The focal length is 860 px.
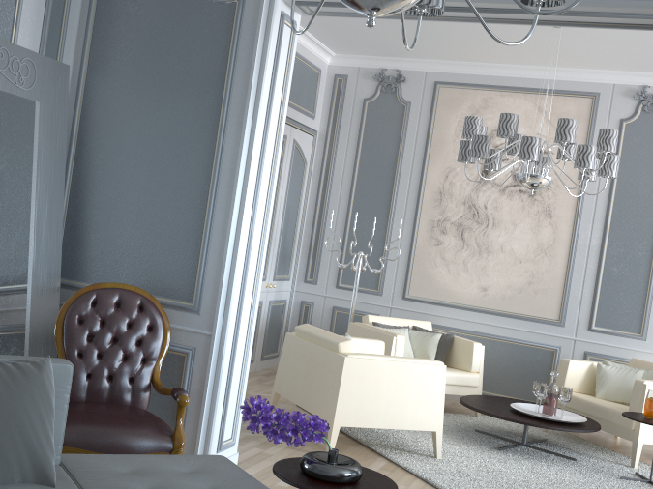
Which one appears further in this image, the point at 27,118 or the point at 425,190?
the point at 425,190

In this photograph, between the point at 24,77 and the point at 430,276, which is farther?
the point at 430,276

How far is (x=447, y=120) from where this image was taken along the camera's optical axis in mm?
7199

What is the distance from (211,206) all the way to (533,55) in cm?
368

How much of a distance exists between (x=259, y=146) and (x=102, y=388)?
1.26m

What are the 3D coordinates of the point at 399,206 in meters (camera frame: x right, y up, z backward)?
(0.61, 0.32, -7.30)

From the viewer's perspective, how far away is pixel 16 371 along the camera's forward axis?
237 centimetres

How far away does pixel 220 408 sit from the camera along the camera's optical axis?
12.5 feet

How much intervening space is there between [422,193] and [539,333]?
146 cm

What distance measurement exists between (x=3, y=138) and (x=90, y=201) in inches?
22.9

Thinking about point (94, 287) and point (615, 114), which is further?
point (615, 114)

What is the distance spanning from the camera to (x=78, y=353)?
3.58 metres

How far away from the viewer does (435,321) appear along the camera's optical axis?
23.5 ft

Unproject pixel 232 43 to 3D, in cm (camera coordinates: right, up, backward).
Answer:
(-42, 90, -380)

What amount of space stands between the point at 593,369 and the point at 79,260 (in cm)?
391

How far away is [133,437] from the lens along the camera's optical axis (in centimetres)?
327

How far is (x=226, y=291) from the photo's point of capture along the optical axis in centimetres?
380

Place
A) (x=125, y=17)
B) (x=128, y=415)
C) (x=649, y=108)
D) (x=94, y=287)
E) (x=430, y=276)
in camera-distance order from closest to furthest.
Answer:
(x=128, y=415), (x=94, y=287), (x=125, y=17), (x=649, y=108), (x=430, y=276)

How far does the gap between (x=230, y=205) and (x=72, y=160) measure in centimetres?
87

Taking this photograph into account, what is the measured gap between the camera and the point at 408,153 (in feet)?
23.9

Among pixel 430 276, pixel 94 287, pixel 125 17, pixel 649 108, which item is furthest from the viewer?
pixel 430 276

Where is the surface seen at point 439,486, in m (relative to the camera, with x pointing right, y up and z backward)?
(0.56, -1.21, -4.35)

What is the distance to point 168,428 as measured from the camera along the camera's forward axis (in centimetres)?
343
